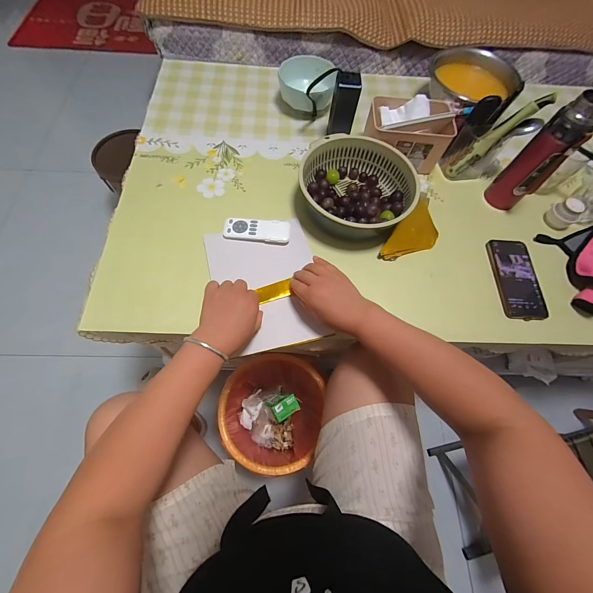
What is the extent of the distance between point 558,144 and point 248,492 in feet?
2.672

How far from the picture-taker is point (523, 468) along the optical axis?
26.2 centimetres

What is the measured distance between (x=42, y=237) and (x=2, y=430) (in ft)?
2.417

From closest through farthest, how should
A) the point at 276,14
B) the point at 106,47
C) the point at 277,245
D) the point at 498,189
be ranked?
the point at 277,245 < the point at 498,189 < the point at 276,14 < the point at 106,47

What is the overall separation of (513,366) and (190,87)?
116.3 cm

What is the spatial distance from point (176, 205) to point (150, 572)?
1.927 ft

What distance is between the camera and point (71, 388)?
3.534ft

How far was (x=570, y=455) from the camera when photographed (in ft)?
0.902

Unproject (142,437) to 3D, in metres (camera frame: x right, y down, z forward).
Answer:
(-0.166, 0.153, 0.307)

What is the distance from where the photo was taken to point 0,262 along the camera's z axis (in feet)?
3.527

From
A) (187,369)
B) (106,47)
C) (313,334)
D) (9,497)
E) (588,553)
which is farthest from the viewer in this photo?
(106,47)

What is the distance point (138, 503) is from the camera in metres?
0.277

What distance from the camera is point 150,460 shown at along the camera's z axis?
30.1 centimetres

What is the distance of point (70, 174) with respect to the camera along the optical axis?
1.289m

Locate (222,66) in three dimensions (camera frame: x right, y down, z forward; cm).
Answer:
(-20.4, -63.0, 80.0)

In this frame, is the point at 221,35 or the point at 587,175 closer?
the point at 587,175

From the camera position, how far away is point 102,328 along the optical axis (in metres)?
0.476

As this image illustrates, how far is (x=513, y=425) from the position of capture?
28.8 centimetres

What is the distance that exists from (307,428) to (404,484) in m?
0.346

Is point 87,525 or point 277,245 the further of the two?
point 277,245

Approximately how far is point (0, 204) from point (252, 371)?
1353mm

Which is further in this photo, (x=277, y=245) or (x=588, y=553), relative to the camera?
(x=277, y=245)

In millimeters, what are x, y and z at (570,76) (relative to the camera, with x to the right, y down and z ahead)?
(1119, -899, 1218)
